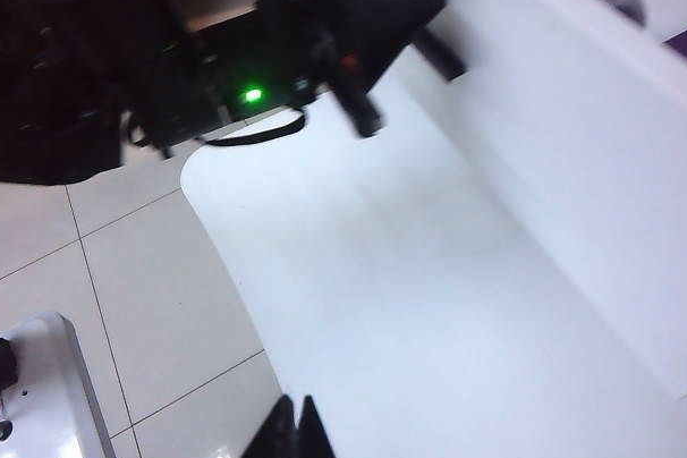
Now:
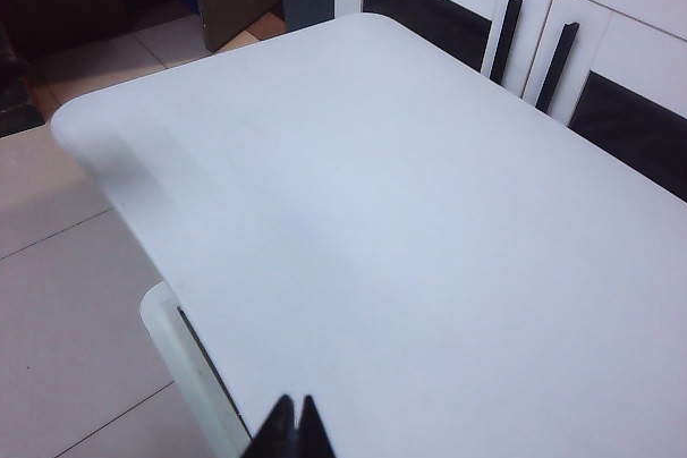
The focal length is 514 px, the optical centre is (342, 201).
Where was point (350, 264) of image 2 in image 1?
[444, 379]
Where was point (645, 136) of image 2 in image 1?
out of view
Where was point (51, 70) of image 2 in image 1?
[190, 5]
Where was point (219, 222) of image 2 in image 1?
[323, 311]
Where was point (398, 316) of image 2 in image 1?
[486, 451]
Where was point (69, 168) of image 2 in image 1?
hidden
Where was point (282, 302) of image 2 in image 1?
[375, 415]
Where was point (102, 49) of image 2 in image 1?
out of view
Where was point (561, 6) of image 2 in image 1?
out of view
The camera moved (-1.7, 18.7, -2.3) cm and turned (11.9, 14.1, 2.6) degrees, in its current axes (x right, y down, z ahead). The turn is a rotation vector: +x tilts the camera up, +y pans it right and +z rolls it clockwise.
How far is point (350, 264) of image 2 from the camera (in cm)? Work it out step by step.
Same point in image 1: (444, 379)
Lens distortion: small
With the camera's turn undone = (444, 379) rotated by (-11.9, -14.1, -2.6) degrees = (331, 502)
Shift in y = 502 − 264 = 238 px
Pixels from centre = 502 − 201 = 301 px
Depth = (focal length × move down − pixels from centre × move ahead) ÷ shift = (514 × 18.7 − 301 × (-2.3)) ÷ 238 = (9611.8 − (-692.3)) ÷ 238 = 10304.1 ÷ 238 = 43.3 cm
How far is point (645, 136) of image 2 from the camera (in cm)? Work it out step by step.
Same point in image 1: out of view, so can't triangulate
Depth by eye ≈ 56.2 cm
